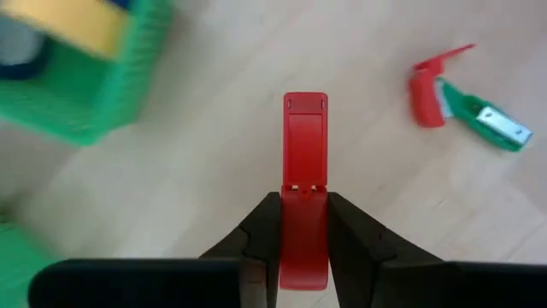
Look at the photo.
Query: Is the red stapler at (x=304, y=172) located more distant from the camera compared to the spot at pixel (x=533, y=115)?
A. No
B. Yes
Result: A
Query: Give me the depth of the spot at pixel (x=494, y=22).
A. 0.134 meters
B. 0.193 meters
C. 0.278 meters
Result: B
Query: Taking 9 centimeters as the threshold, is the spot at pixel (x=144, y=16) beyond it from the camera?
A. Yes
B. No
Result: A
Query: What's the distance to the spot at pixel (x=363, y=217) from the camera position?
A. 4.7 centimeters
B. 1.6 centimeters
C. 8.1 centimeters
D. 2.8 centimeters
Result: C
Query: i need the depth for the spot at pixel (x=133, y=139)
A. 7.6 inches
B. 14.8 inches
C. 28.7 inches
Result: A
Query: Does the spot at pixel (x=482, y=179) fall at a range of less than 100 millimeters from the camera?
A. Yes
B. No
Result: B
